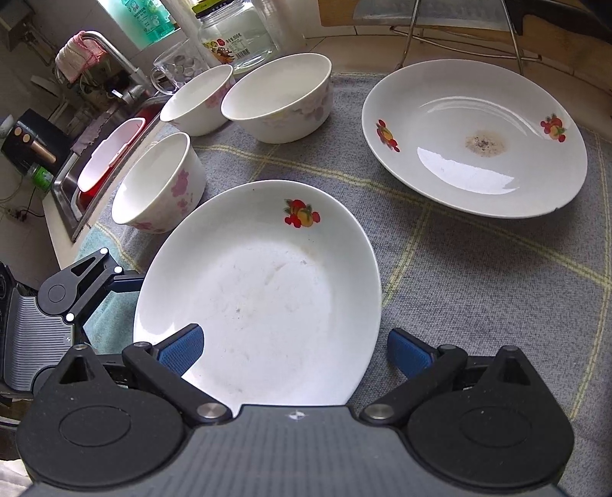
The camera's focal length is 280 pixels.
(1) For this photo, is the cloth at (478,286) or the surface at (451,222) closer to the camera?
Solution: cloth at (478,286)
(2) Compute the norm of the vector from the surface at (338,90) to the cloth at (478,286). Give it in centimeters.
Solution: 24.0
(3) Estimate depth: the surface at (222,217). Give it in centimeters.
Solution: 21.2
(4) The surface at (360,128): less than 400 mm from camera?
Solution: Yes
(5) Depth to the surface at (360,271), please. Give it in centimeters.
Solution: 15.0
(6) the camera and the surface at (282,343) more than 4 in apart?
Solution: Yes
